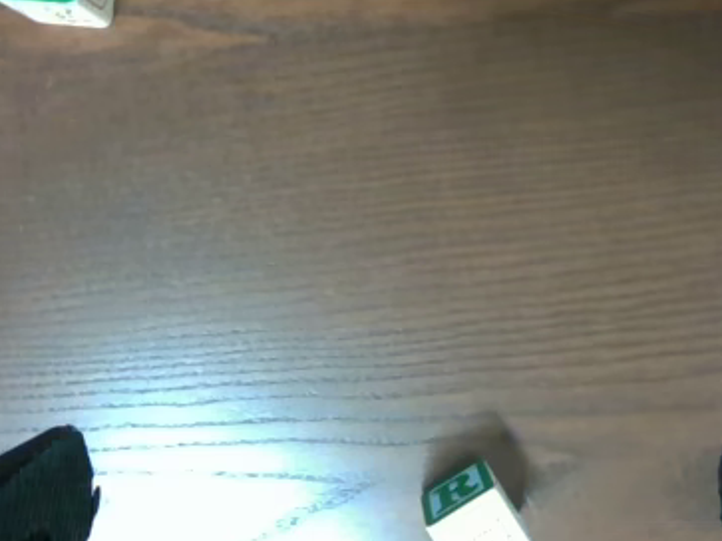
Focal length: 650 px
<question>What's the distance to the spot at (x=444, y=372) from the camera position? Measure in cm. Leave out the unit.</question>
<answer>26.3</answer>
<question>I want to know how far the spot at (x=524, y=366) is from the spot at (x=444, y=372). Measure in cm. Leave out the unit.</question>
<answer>3.3</answer>
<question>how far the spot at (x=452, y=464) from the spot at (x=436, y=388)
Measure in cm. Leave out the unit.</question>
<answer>3.2</answer>
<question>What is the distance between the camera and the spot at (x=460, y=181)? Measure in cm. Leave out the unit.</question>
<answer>25.5</answer>
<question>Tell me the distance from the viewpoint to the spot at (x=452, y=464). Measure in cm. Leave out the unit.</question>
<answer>26.7</answer>
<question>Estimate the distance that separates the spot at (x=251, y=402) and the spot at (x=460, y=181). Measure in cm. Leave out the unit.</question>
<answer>12.2</answer>
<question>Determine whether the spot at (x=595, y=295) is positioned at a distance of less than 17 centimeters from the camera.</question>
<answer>No.</answer>
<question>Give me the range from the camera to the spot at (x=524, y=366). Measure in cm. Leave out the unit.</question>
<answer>26.2</answer>
